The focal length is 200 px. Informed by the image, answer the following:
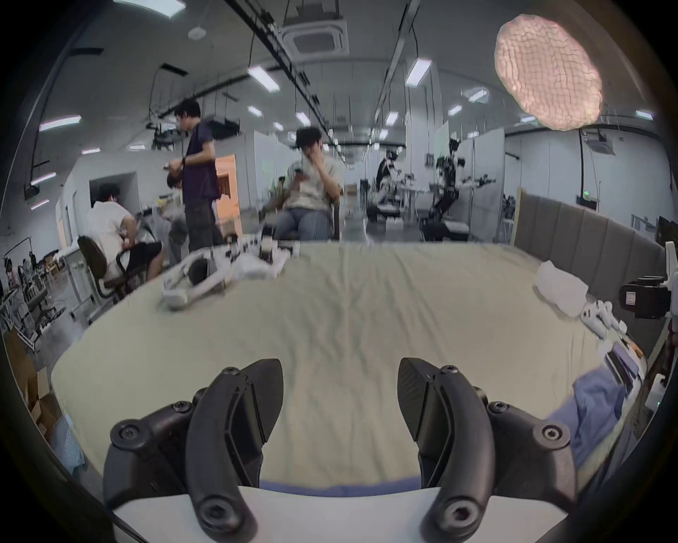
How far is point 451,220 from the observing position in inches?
99.60

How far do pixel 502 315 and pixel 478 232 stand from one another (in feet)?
10.269

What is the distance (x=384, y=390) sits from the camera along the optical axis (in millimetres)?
275

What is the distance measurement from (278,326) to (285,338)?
4.7 cm

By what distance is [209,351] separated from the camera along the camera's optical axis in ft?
1.109

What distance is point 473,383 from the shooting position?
0.259 m

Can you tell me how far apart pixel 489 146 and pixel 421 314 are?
127.68 inches

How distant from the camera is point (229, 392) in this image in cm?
6.4

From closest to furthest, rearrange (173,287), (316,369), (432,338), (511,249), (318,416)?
1. (318,416)
2. (316,369)
3. (432,338)
4. (173,287)
5. (511,249)

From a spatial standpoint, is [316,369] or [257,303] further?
[257,303]

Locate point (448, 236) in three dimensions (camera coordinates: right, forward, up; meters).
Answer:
(1.442, 2.378, 0.473)

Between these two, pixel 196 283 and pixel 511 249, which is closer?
pixel 196 283

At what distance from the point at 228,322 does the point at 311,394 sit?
284mm

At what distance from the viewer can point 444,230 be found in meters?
2.365

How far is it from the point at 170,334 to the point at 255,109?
26.404 feet

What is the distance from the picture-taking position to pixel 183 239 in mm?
1746

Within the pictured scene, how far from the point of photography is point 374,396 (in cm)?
26.7

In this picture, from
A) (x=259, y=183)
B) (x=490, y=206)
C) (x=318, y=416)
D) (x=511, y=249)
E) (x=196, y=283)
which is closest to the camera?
(x=318, y=416)

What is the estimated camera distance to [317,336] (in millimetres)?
397

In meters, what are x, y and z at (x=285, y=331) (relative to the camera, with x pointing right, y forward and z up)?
(-0.117, 0.410, -0.128)

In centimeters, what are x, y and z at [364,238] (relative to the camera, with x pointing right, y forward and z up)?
(37.5, 301.2, 51.2)

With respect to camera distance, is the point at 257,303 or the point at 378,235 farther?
the point at 378,235

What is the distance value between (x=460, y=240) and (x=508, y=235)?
1313 mm
